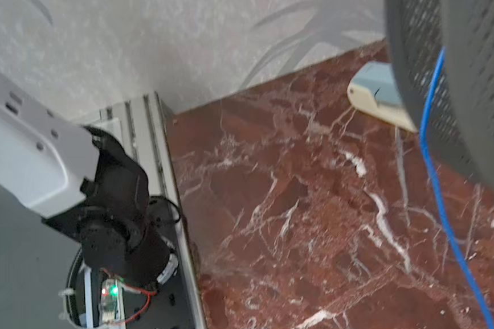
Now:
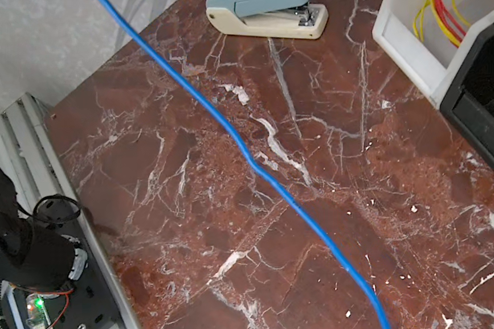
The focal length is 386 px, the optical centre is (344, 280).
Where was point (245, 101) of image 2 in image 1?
[362, 173]
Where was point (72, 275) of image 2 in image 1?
[160, 278]
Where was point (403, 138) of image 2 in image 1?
out of view
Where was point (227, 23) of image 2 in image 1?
[362, 101]
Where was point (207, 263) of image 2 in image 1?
[293, 311]
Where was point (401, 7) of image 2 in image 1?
out of view
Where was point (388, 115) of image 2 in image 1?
out of view
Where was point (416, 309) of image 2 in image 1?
out of view
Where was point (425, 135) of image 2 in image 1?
out of view
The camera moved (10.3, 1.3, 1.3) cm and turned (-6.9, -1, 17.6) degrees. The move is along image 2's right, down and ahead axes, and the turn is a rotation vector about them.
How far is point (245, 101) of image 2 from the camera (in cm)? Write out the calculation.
Same point in image 1: (362, 173)
Lens distortion: small, but non-square pixels can throw off triangulation
Depth ≈ 46.8 cm
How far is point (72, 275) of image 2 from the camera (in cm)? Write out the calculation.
Same point in image 1: (160, 278)
Lens distortion: small
Without the rotation = (160, 278) rotated by (6.9, 1, -17.6) degrees = (169, 287)
Shift in x = 169 − 72 = 97 px
Pixels from centre = 169 − 344 = -175 px
Depth = (focal length × move right − pixels from centre × move ahead) ÷ shift = (386 × 10.3 − (-175) × 1.3) ÷ 97 = (3975.8 − (-227.5)) ÷ 97 = 4203.3 ÷ 97 = 43.3 cm
